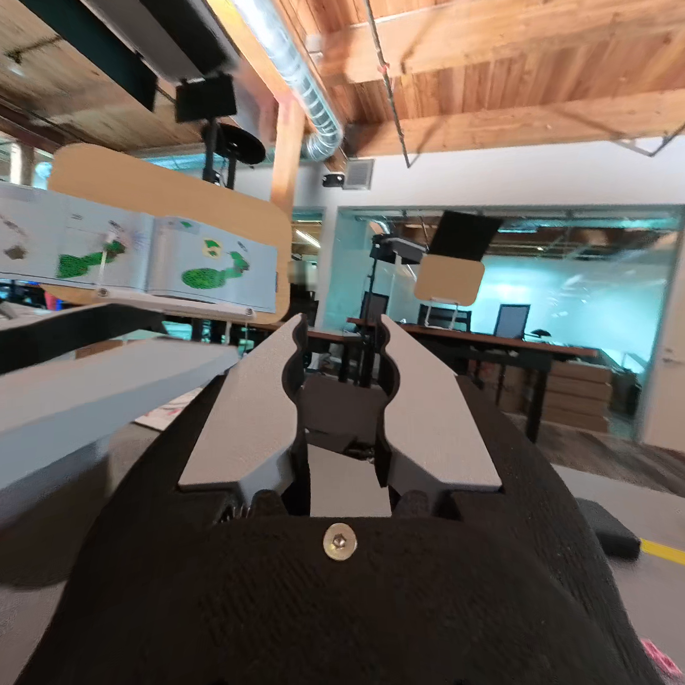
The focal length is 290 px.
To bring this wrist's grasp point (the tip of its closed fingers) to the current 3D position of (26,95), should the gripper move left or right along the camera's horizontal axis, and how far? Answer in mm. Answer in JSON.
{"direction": "left", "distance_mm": 4583}

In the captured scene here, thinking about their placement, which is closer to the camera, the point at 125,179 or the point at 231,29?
the point at 125,179

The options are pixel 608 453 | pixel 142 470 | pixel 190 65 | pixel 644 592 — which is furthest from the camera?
pixel 608 453

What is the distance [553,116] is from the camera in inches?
120.73

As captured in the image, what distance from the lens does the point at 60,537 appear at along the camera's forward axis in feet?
0.244

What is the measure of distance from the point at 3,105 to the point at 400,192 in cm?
582.4

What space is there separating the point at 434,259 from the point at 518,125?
302.0 centimetres

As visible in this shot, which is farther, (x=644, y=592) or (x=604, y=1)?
(x=604, y=1)

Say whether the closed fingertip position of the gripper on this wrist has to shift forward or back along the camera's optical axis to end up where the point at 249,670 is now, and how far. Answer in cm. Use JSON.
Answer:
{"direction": "back", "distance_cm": 11.6}

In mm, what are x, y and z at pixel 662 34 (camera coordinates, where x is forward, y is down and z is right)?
(2278, -2439, 2535)

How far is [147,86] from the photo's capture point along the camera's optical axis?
0.619 m

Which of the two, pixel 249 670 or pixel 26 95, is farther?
pixel 26 95

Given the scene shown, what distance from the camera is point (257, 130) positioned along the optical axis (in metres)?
2.676

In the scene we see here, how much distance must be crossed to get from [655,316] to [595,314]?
19.85 inches

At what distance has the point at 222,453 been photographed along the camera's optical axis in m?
0.069

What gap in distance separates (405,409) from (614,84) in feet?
14.643

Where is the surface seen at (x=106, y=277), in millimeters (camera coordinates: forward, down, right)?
(395, -89, -325)

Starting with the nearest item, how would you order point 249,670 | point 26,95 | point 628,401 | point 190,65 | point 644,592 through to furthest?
point 249,670 → point 644,592 → point 190,65 → point 628,401 → point 26,95

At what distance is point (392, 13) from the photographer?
2413 mm

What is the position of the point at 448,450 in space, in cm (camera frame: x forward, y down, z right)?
(7.0, 2.6, 2.6)

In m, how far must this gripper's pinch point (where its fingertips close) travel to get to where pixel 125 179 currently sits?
0.481

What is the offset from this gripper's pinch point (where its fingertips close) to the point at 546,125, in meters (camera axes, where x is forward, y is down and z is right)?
(2.942, -2.328, 2.200)

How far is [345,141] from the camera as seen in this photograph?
383.6 cm

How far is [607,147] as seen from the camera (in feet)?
9.779

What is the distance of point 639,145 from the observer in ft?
9.468

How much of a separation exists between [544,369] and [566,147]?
3165mm

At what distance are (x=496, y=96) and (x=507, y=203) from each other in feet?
3.555
